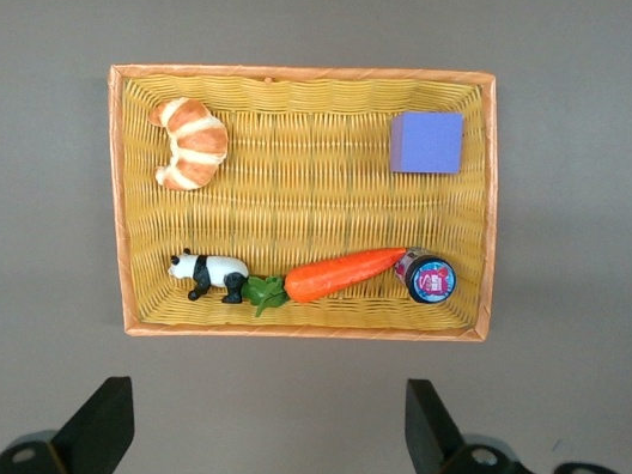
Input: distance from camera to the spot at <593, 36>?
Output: Roughly 21.1 in.
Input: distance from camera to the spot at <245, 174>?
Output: Roughly 21.0 in.
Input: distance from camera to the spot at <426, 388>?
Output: Roughly 5.6 in.
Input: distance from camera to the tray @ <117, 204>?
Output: Roughly 18.6 in.
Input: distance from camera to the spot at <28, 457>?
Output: Roughly 4.1 in.
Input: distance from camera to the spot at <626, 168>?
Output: Roughly 21.9 in.
